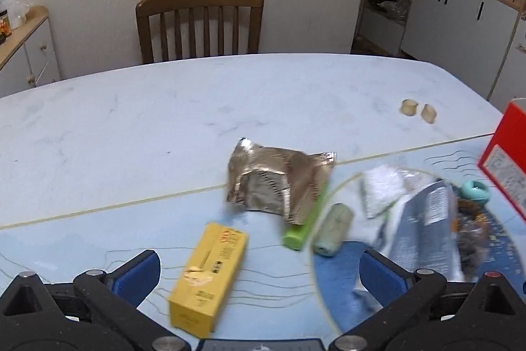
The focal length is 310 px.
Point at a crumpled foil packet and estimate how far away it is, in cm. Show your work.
Position in the image: (280, 180)
Edges: (228, 174), (323, 190)
Span in pixels = √((323 - 228)² + (190 - 174)²) = 96 px
Physical span ≈ 8.3 cm
Depth = focal length · physical span / span in pixels = 310 · 8.3 / 96 = 26.8 cm
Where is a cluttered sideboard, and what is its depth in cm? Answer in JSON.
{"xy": [20, 47], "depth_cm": 57.3}
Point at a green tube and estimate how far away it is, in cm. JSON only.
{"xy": [294, 237], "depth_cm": 24.3}
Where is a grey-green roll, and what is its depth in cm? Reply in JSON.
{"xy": [332, 229], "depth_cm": 25.0}
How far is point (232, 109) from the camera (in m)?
0.396
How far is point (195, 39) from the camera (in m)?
1.062
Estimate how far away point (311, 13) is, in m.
1.192
